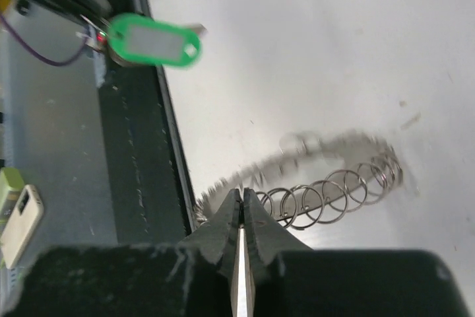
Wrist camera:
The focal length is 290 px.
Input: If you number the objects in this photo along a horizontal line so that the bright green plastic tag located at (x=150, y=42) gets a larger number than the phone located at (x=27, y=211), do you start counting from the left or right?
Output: Left.
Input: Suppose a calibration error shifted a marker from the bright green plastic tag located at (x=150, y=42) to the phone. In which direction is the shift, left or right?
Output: Left.
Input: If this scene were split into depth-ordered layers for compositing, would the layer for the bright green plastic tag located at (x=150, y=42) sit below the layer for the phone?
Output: No.
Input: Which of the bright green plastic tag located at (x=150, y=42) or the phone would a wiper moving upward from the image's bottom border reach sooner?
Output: The phone.
